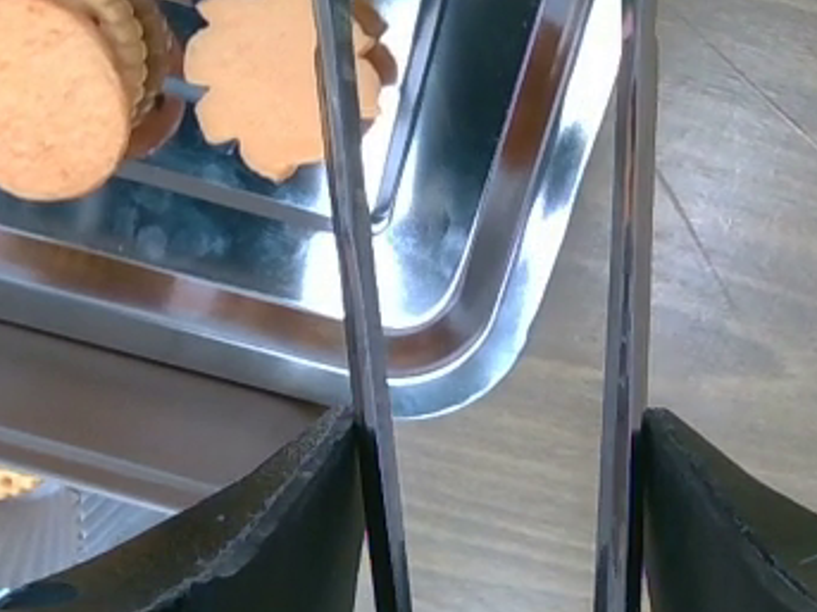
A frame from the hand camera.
- Could the fingertips reach the silver tray @ 194,263 only by traveling more than 30 centimetres in a straight line?
= no
- If the robot picked up the round orange cookie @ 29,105, which horizontal direction would it need to carry it to reach the silver tray @ 194,263?
= right
- In the image, going from the silver tray @ 194,263 to the round orange cookie, is the direction up or down?
= up
